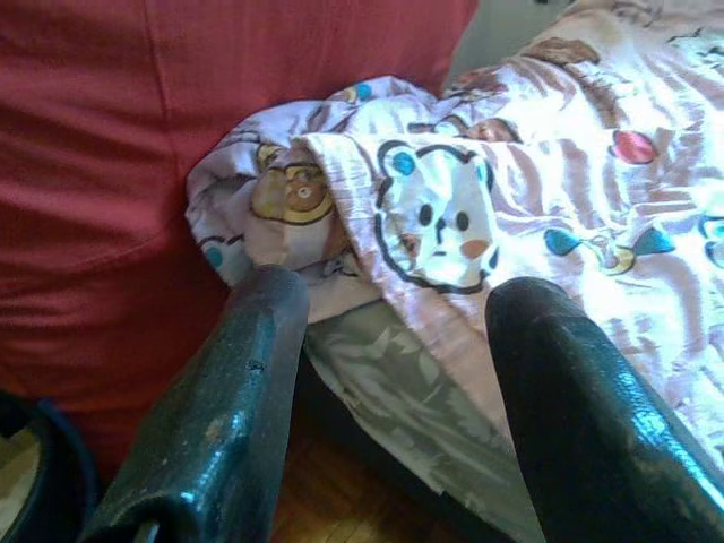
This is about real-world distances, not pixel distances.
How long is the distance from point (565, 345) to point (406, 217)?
426 millimetres

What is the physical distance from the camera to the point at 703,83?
0.82 m

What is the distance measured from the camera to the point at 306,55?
23.23 inches

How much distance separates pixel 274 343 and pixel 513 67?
981 millimetres

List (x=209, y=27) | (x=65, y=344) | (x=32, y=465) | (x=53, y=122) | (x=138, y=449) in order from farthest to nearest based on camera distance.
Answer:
(x=32, y=465)
(x=65, y=344)
(x=209, y=27)
(x=53, y=122)
(x=138, y=449)

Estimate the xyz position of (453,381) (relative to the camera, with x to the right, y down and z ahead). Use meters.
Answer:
(0.082, 0.111, 0.457)

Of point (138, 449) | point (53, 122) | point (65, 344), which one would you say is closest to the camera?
point (138, 449)

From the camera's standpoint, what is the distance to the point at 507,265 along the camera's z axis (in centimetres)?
49.5

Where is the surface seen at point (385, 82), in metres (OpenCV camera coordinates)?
(0.023, -0.317, 0.753)

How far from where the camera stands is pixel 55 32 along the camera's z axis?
0.35 meters

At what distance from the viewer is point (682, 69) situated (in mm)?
865

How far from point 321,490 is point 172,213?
0.51 meters

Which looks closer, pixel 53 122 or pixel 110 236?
pixel 53 122

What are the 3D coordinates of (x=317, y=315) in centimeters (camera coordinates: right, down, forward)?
(-6.1, 5.0, 51.6)

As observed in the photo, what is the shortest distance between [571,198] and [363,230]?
0.913 feet

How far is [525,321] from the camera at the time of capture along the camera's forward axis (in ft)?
0.27

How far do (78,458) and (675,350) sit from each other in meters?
0.68

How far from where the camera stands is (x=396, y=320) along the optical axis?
48.9 centimetres

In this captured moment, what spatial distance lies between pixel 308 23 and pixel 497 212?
328 mm

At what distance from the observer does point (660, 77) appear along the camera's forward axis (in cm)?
84.7

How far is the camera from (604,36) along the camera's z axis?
100.9 cm

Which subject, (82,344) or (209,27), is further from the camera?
(82,344)

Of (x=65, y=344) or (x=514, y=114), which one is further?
(x=514, y=114)
